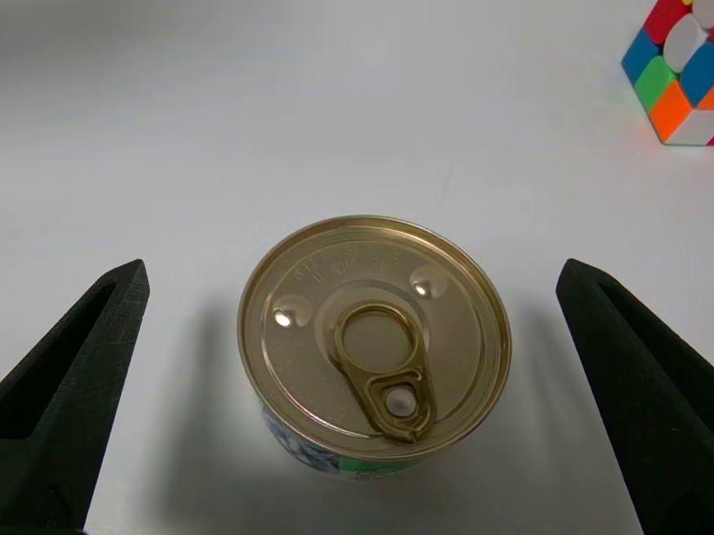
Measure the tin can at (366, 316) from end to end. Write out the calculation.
Physical size ≈ 6.7 cm
Opposite edges: (331, 219), (420, 461)
Size in pixels = √((420 − 331)² + (461 − 219)²) = 258 px
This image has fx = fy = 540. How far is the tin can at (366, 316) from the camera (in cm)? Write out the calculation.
Distance = focal length × physical size ÷ size in pixels = 540 × 6.7 ÷ 258 = 14.0 cm
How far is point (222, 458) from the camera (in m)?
0.157
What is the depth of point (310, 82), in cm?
24.3
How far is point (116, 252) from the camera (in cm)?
18.9
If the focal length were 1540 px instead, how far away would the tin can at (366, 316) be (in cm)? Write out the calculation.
Distance = focal length × physical size ÷ size in pixels = 1540 × 6.7 ÷ 258 = 40.0 cm
